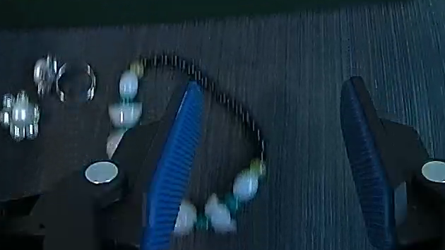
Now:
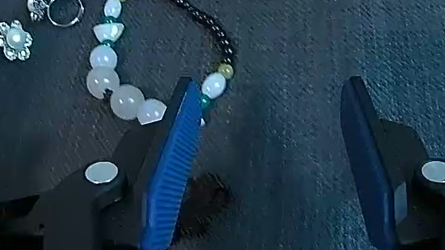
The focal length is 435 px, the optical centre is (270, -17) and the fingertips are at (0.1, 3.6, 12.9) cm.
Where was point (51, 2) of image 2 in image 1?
[60, 74]
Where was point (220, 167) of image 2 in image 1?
out of view
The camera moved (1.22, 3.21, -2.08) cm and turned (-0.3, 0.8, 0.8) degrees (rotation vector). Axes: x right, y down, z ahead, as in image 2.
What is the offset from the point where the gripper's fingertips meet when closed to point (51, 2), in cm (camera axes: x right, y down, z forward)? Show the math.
In image 1: (60, 74)
Lens distortion: too large to triangulate
Depth ≈ 19.9 cm
Right of the camera ≈ -11.0 cm
Down from the camera ≈ 1.0 cm
Offset = (right, down, depth) − fingertips = (-11.0, 1.0, 19.9) − (0.1, 3.6, 12.9) = (-11.1, -2.6, 7.0) cm
Between the fingers? no
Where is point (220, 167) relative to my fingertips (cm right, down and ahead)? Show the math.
In image 1: out of view, so can't triangulate
Depth ≈ 14.6 cm
Right of the camera ≈ -1.8 cm
Down from the camera ≈ 6.7 cm
Offset = (right, down, depth) − fingertips = (-1.8, 6.7, 14.6) − (0.1, 3.6, 12.9) = (-1.9, 3.1, 1.7) cm
Between the fingers? no
